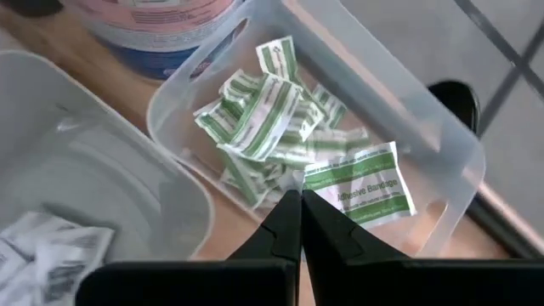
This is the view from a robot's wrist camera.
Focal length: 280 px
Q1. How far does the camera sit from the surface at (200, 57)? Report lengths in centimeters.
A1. around 16.1 centimeters

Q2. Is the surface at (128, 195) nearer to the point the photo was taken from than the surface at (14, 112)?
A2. no

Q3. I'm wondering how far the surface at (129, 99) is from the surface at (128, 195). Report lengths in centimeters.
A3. around 7.3 centimeters

